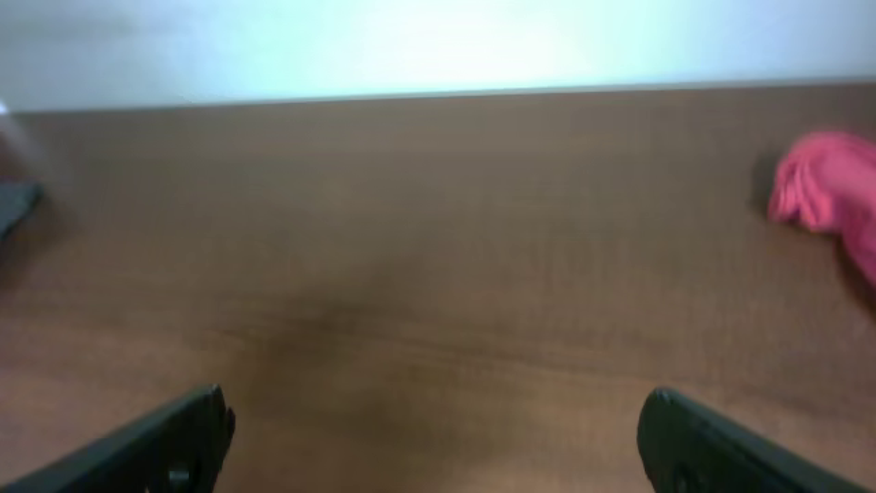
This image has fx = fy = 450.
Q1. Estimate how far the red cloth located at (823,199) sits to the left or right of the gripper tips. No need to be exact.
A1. 0.29 metres to the right.

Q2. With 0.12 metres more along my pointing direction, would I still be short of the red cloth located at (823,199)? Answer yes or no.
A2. Yes.

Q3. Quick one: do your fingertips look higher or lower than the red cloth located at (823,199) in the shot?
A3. Lower.

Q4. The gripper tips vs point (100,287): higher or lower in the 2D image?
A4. Lower.

